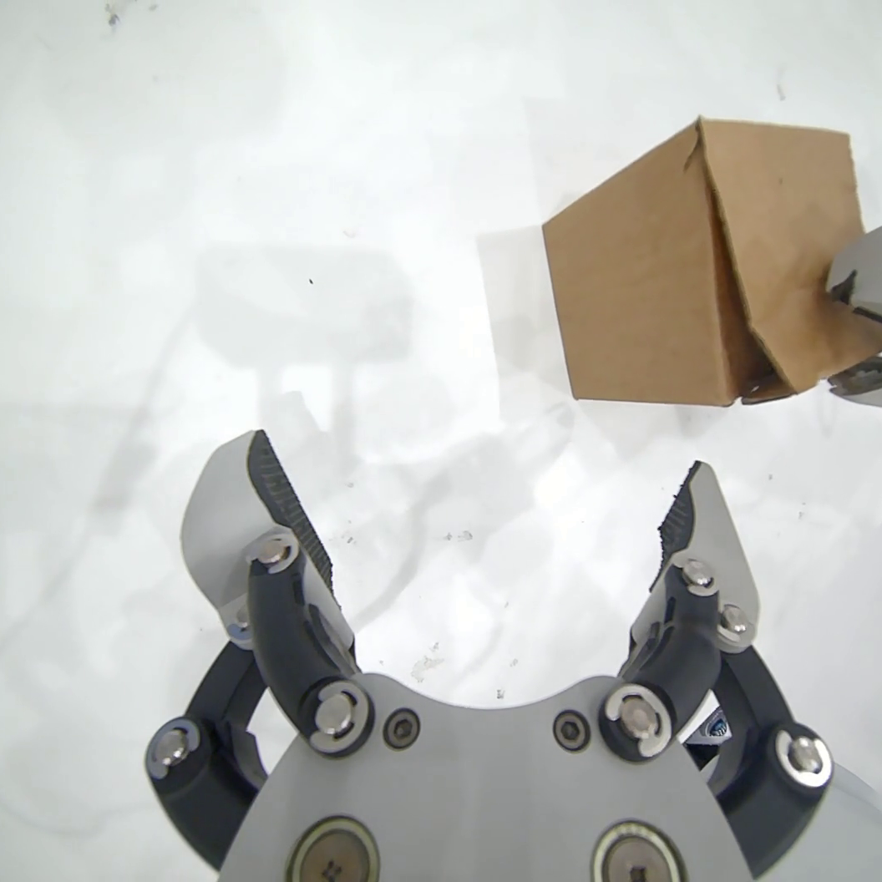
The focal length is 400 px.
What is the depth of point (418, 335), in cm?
16.0
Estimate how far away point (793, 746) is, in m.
0.061
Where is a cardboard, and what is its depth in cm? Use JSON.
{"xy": [690, 267], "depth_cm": 11.7}
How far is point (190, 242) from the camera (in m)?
0.126
